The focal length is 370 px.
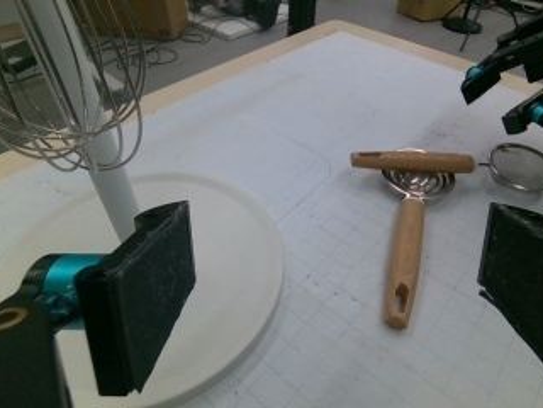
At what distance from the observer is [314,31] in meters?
0.706

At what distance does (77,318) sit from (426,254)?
283mm

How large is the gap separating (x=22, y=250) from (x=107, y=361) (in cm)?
26.6

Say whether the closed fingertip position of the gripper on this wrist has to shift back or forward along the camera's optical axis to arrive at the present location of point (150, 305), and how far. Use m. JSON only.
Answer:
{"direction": "back", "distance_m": 0.034}

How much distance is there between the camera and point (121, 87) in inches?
64.67

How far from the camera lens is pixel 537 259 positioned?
73mm

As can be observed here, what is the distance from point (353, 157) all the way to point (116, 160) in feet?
0.711

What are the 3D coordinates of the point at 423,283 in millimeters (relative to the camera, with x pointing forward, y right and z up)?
(279, 119, -62)

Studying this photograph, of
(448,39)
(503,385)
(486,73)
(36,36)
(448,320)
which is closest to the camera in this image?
(36,36)

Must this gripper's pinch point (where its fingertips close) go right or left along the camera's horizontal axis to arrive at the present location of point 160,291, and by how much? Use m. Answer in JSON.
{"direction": "left", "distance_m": 0.043}

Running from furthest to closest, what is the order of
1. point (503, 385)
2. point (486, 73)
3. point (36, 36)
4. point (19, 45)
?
point (19, 45) → point (486, 73) → point (503, 385) → point (36, 36)

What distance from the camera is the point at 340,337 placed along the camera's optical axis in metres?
0.248

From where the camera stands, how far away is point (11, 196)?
0.347 m

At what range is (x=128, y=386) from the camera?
0.234ft

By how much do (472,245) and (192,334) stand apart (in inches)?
9.42

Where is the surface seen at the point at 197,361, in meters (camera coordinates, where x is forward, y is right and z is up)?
(0.227, -0.044, -0.095)

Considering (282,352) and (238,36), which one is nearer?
(282,352)

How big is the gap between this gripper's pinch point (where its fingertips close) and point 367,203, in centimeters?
24.3

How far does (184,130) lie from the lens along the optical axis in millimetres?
426

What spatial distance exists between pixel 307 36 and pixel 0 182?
0.544 metres

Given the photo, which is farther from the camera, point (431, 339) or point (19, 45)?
point (19, 45)

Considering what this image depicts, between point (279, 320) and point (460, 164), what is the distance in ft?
0.749

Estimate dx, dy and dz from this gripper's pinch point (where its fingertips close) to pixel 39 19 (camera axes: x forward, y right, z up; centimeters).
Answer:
(4.7, -11.5, 8.2)

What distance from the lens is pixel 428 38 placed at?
2.369 m

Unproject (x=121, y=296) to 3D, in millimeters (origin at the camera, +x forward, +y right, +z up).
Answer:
(67, -26, -16)

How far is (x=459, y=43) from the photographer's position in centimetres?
233.4

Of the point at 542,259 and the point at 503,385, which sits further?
the point at 503,385
